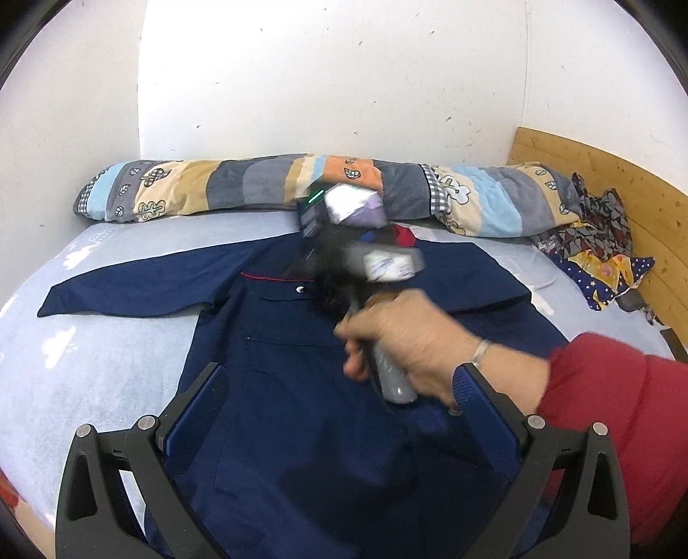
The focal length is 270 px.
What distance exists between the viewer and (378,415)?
0.226m

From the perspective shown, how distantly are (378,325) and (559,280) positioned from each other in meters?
0.597

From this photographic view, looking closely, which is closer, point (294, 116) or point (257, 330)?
point (257, 330)

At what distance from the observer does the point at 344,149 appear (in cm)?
104.8

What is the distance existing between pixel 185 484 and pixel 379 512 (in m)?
0.160

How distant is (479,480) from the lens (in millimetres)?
163

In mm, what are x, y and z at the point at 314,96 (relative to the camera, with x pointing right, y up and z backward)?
(-116, 798, -894)

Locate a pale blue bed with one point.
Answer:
(86, 365)

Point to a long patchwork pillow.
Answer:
[258,185]

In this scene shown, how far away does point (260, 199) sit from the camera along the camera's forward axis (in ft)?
2.092

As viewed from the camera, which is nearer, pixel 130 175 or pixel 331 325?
pixel 331 325

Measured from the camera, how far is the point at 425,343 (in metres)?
0.176

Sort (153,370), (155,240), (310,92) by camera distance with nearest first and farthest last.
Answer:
(153,370), (155,240), (310,92)

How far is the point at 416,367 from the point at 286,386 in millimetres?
133

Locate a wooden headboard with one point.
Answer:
[602,172]

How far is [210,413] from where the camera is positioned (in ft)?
0.285

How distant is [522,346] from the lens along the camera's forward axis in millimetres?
301

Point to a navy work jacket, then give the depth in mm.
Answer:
(301, 387), 247 mm

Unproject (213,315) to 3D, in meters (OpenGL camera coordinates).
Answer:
(-0.167, -0.037, -0.314)

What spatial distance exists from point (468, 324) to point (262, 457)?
1.013ft

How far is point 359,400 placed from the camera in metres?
0.239
